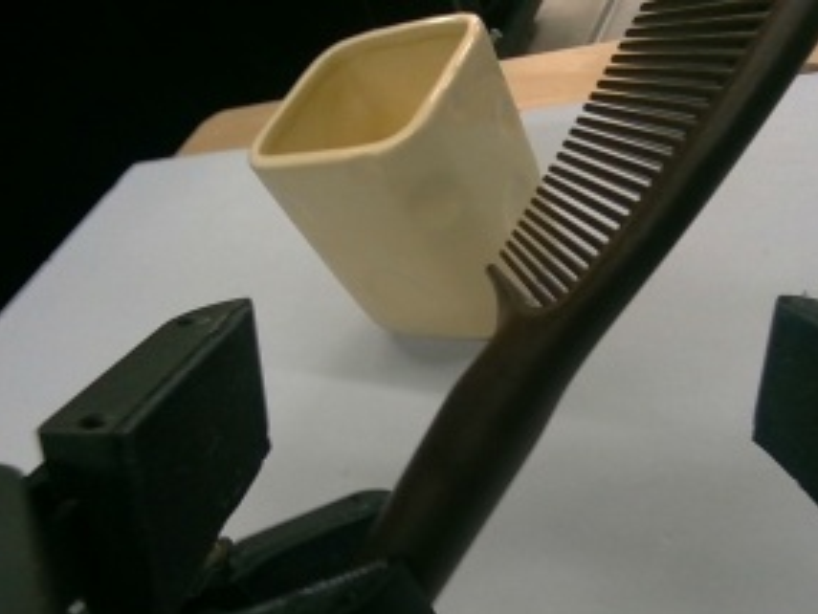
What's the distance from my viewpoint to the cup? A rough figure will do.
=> about 20 centimetres
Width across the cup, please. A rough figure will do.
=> about 10 centimetres
